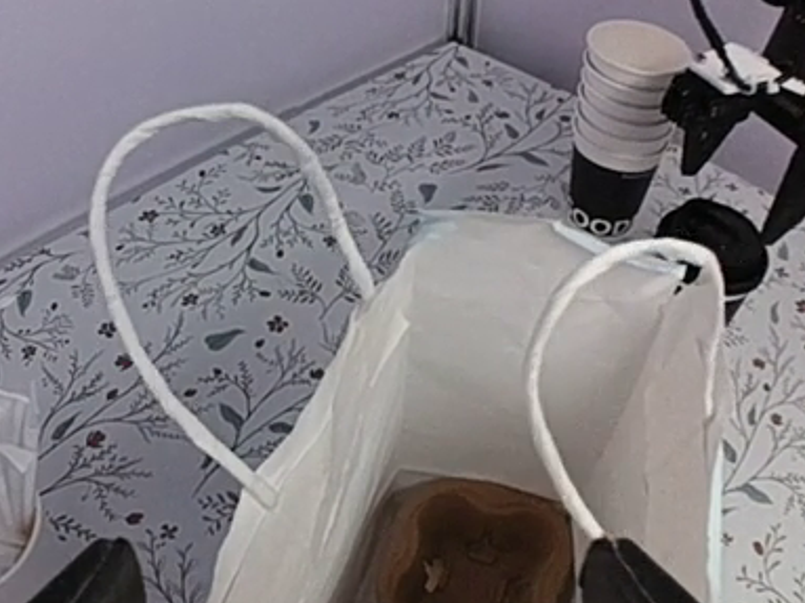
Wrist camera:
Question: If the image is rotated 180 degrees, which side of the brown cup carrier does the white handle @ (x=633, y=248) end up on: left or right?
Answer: left

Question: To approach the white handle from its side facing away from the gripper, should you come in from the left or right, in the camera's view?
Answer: right

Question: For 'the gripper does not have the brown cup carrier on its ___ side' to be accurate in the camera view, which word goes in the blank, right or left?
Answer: left

